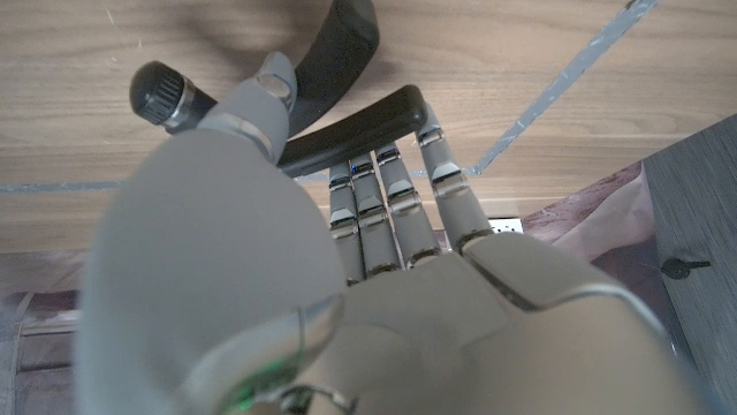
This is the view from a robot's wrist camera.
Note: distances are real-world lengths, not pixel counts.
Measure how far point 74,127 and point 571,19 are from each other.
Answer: 36.3 cm
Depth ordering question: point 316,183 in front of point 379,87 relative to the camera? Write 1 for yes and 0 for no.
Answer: 0
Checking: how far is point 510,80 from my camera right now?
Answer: 19.4 cm
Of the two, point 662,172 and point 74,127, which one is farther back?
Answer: point 662,172
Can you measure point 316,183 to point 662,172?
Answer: 61.5 cm
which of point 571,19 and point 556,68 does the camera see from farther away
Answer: point 556,68
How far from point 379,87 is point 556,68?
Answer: 12.8 cm
